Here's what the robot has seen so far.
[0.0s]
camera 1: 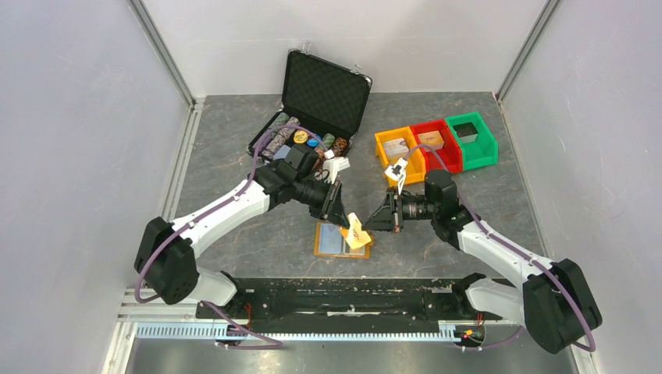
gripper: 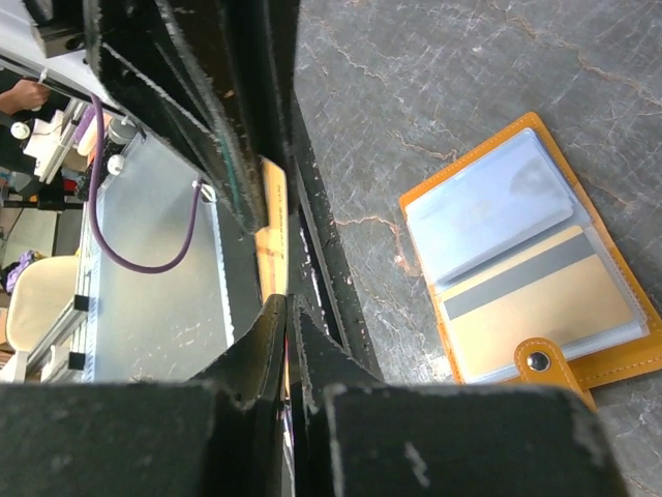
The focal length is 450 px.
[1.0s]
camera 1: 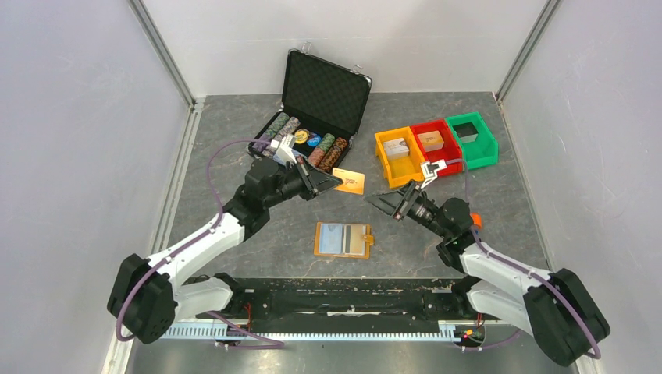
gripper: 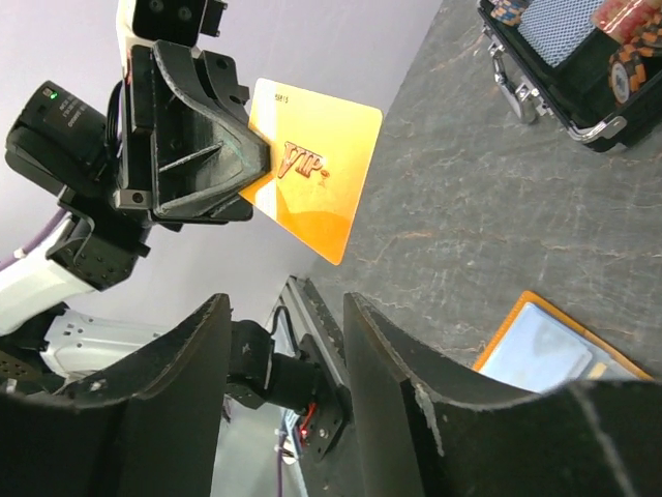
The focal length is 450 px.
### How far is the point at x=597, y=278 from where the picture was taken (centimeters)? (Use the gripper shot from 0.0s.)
approximately 22.9 cm

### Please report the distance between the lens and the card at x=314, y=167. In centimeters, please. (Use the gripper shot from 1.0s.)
approximately 16.4 cm

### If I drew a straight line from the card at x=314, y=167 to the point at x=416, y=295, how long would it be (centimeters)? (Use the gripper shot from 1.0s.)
approximately 32.9 cm

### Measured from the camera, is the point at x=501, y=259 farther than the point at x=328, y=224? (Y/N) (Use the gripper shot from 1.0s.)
Y

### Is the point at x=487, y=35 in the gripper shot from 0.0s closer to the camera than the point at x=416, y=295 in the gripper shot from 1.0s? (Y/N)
Y

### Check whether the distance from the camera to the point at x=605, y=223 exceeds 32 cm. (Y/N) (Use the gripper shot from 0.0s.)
N

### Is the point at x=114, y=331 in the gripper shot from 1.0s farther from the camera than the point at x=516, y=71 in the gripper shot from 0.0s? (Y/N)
Y

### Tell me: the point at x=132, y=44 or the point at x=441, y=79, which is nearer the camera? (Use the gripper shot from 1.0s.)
the point at x=132, y=44

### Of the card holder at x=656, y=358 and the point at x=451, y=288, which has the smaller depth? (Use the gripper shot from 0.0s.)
the card holder at x=656, y=358

